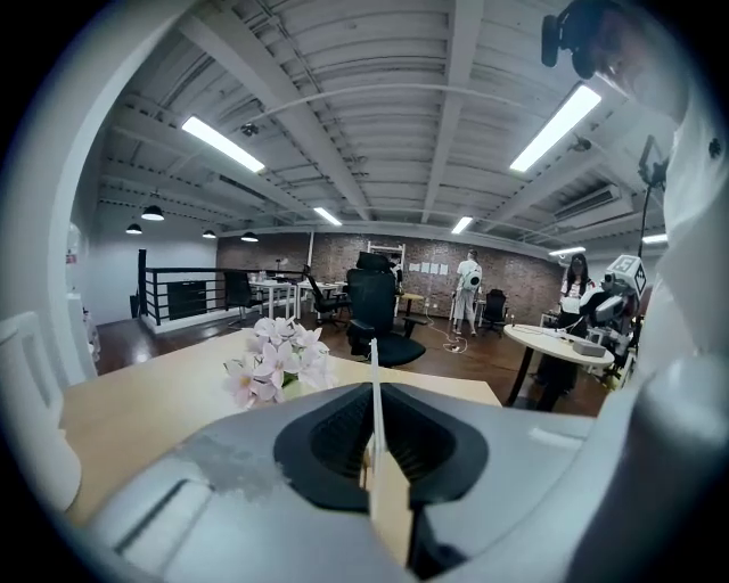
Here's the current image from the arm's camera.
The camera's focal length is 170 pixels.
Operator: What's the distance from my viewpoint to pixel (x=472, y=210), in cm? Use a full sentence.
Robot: The distance from the camera to pixel (x=472, y=210) is 337.5 centimeters.
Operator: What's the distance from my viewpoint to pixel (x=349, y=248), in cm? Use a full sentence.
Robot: The distance from the camera to pixel (x=349, y=248) is 495.6 centimeters.
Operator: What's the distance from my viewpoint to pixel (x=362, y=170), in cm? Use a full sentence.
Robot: The distance from the camera to pixel (x=362, y=170) is 264.5 centimeters.
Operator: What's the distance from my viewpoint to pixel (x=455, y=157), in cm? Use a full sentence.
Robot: The distance from the camera to pixel (x=455, y=157) is 193.7 centimeters.
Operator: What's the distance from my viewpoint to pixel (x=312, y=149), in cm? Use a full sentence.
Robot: The distance from the camera to pixel (x=312, y=149) is 174.4 centimeters.
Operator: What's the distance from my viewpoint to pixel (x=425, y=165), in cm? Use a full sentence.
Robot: The distance from the camera to pixel (x=425, y=165) is 226.6 centimeters.
